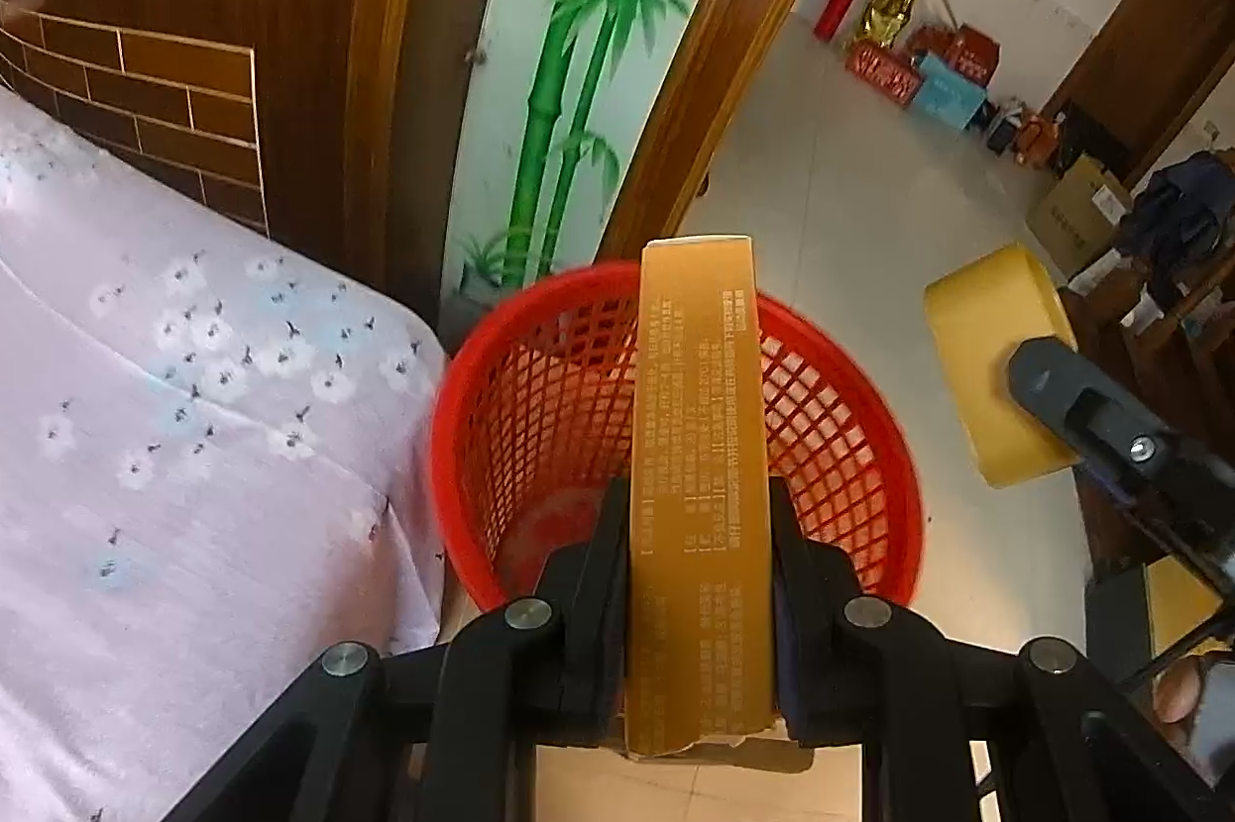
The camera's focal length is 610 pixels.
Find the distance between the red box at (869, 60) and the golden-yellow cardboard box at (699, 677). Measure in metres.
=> 3.56 meters
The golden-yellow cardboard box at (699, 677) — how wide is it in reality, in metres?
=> 0.02 meters
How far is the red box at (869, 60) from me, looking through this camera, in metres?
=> 3.10 meters
